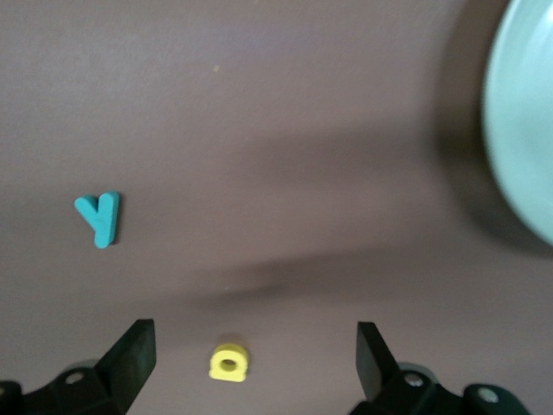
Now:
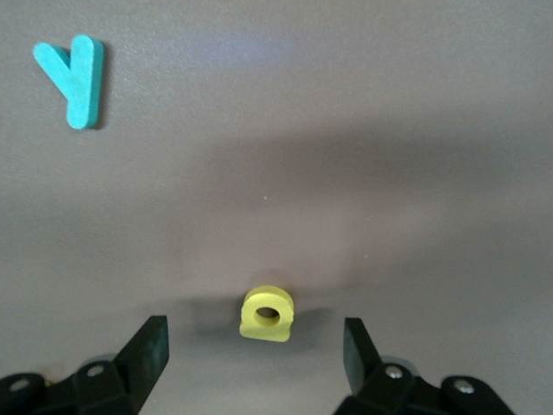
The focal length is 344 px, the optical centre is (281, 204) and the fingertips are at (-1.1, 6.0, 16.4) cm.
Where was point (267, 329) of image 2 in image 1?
[228, 374]
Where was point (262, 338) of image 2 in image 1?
[225, 379]
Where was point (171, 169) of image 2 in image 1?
[168, 270]
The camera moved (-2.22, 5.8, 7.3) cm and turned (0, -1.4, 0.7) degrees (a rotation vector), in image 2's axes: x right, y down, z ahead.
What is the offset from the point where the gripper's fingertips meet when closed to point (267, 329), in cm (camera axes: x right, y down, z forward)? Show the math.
Match in image 1: (228, 374)
Lens distortion: small
Corrected for the turn = (228, 374) rotated by (0, 1.4, -0.7) degrees = (239, 374)
Parallax in y = 374 - 329 = 45 px
Pixels from centre = 374 - 204 = 170 px
Depth = (focal length * move down - pixels from centre * move ahead) / parallax = (344 * 5.8 - 170 * 7.3) / 45 = (1995.2 - 1241) / 45 = 754.2 / 45 = 16.8 cm
Right of the camera = (x - centre x) * depth / focal length = (267 - 281) * 16.8 / 344 = -0.7 cm
Down from the camera = (y - centre y) * depth / focal length = (329 - 204) * 16.8 / 344 = 6.1 cm
Offset = (right, down, depth) - fingertips = (-0.7, 6.1, 16.8) - (-1.1, 6.0, 16.4) = (0.4, 0.1, 0.4) cm
Between the fingers? yes
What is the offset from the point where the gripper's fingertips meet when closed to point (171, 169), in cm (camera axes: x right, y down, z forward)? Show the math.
Match in image 1: (168, 270)
Lens distortion: small
Corrected for the turn = (168, 270) rotated by (0, 1.4, -0.7) degrees = (178, 271)
Parallax in y = 271 - 169 = 102 px
Pixels from centre = 271 - 204 = 67 px
Depth = (focal length * move down - pixels from centre * move ahead) / parallax = (344 * 5.8 - 67 * 7.3) / 102 = (1995.2 - 489.1) / 102 = 1506.1 / 102 = 14.8 cm
Right of the camera = (x - centre x) * depth / focal length = (171 - 281) * 14.8 / 344 = -4.7 cm
Down from the camera = (y - centre y) * depth / focal length = (169 - 204) * 14.8 / 344 = -1.5 cm
Offset = (right, down, depth) - fingertips = (-4.7, -1.5, 14.8) - (-1.1, 6.0, 16.4) = (-3.6, -7.5, -1.6) cm
Between the fingers? no
